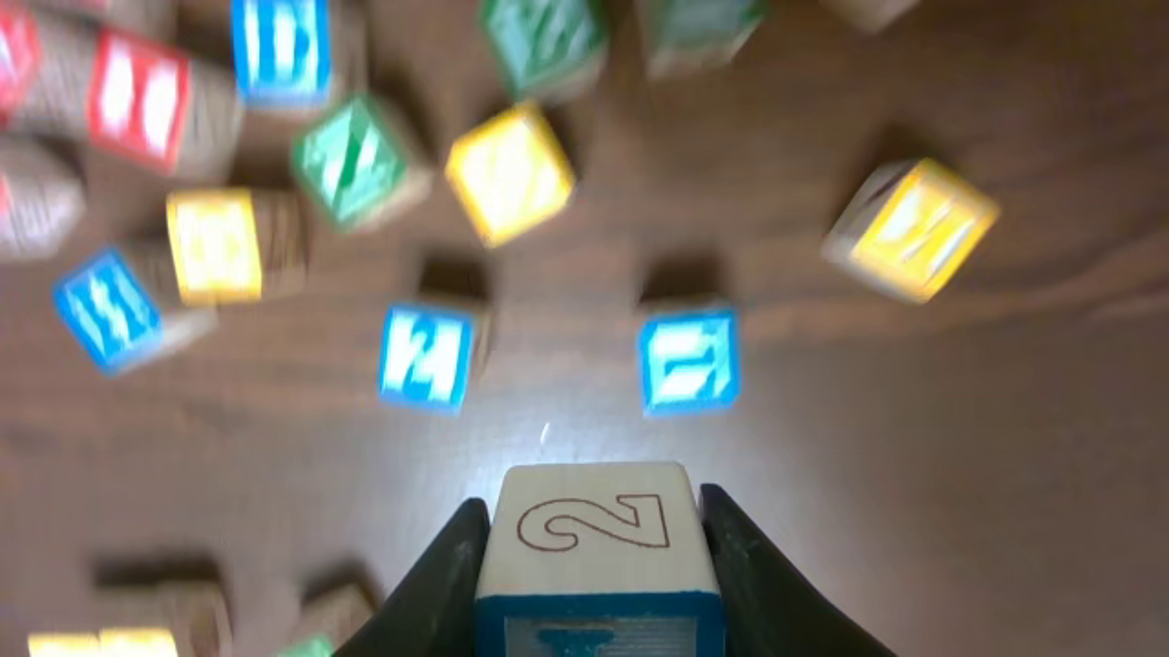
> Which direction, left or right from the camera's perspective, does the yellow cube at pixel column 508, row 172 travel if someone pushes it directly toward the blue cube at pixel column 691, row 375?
right
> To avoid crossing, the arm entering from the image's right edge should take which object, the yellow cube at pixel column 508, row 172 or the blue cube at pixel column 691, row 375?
the blue cube
